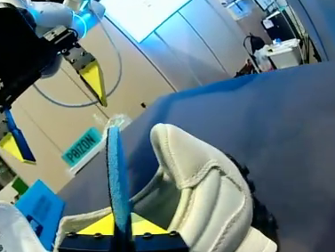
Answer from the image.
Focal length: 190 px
farther target (the spot at (237, 107), the spot at (53, 172)): spot at (53, 172)
estimated depth of the spot at (58, 99) (metres): 1.97
camera-to-spot at (170, 83) distance (metres): 2.21
camera range to the spot at (142, 77) (metres): 2.09
range the spot at (237, 107) to the spot at (63, 11) (metres): 0.39
Distance (the spot at (170, 83), the spot at (53, 172)) (metres): 1.90
the spot at (63, 11) vs the spot at (127, 35) nearer: spot at (63, 11)
